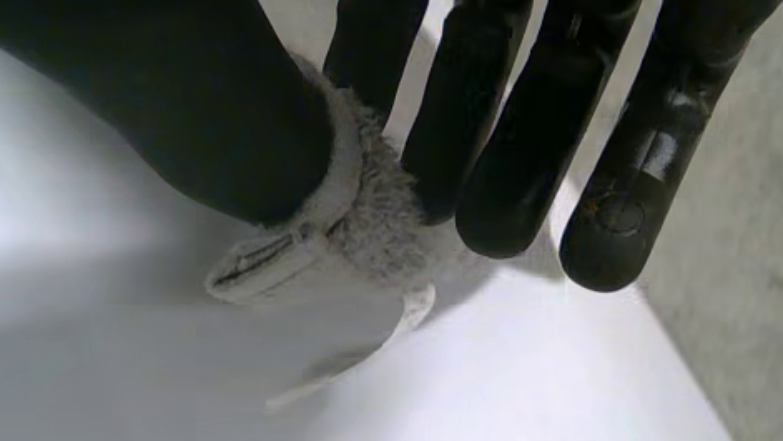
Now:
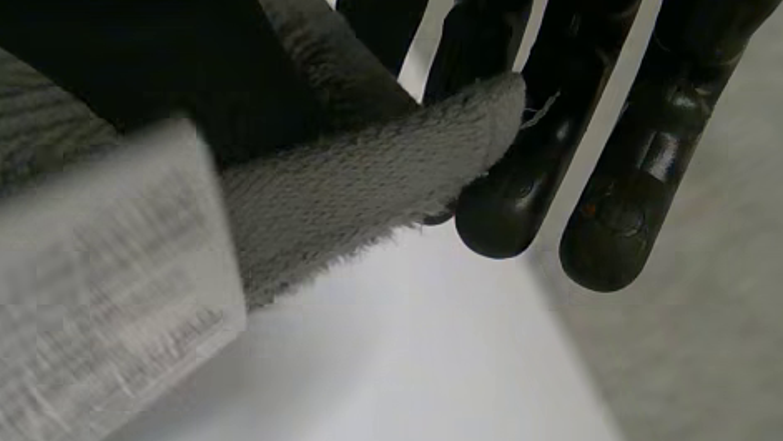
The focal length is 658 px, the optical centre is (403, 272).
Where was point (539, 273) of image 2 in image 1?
[676, 341]
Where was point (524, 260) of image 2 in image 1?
[661, 329]
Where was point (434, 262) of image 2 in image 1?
[594, 338]
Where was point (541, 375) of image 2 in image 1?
[690, 436]
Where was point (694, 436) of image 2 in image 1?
out of view
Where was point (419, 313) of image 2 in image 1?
[592, 384]
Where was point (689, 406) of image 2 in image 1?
out of view
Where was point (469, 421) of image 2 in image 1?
out of view
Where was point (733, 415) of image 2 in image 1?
out of view
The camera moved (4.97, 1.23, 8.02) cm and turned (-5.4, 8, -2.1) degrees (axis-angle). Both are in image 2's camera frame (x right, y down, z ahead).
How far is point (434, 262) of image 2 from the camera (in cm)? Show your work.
In image 1: (594, 338)
Lens distortion: small
Without the rotation = (594, 338) rotated by (5.4, -8, 2.1) degrees = (496, 280)
Disparity in x = 496 - 434 = 62 px
Pixels from centre = 496 - 403 = 93 px
Depth = (focal length * move right - pixels from centre * move ahead) / disparity = (658 * 4.97 - 93 * 8.02) / 62 = (3270.26 - 745.86) / 62 = 2524.4 / 62 = 40.7 cm
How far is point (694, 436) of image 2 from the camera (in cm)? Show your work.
In image 1: out of view, so can't triangulate
Estimated depth: about 55.8 cm
